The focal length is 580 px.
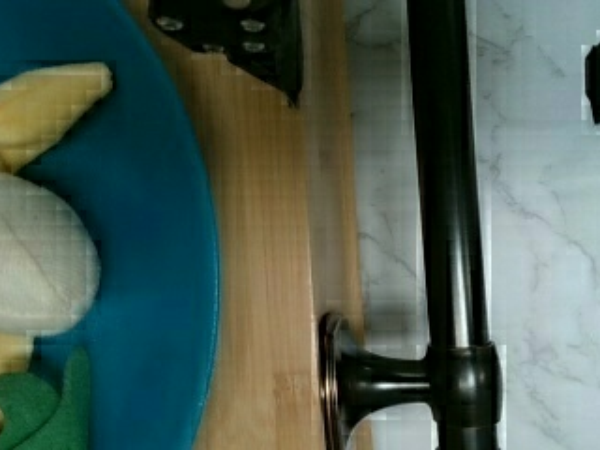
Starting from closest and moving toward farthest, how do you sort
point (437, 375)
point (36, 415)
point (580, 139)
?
point (36, 415)
point (437, 375)
point (580, 139)

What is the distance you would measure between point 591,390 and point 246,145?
0.22 metres

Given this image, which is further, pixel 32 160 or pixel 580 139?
pixel 580 139

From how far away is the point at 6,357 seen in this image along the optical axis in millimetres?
183

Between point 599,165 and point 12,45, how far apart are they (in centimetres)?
25.7

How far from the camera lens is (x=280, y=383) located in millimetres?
180

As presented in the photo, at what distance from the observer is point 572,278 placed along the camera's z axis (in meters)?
0.28

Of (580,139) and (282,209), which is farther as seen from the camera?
(580,139)

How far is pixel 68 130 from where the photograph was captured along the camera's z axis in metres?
0.18

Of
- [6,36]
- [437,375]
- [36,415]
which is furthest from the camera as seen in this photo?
[437,375]

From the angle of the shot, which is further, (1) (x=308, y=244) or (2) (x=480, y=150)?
(2) (x=480, y=150)

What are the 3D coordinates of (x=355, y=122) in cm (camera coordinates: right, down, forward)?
(3.0, -5.5, 30.7)

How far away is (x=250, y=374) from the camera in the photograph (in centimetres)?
18.2

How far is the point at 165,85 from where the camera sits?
0.17 m

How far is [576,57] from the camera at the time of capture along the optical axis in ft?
0.93

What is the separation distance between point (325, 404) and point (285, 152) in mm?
82

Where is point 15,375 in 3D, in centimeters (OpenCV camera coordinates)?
(-8.2, 4.4, 17.3)

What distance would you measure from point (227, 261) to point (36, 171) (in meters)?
0.07

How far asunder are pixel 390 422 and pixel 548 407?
0.08 metres

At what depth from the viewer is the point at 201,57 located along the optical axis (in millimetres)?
184

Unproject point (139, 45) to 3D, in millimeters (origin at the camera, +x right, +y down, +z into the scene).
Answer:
(-46, -51, 168)

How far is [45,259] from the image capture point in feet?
0.47

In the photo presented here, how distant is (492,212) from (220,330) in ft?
0.55
